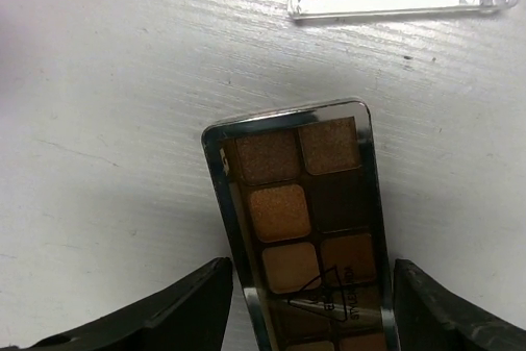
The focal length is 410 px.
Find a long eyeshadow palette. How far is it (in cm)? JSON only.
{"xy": [295, 173], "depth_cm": 13.4}
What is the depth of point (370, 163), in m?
0.133
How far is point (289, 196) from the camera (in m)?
0.137
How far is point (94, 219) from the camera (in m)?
0.144
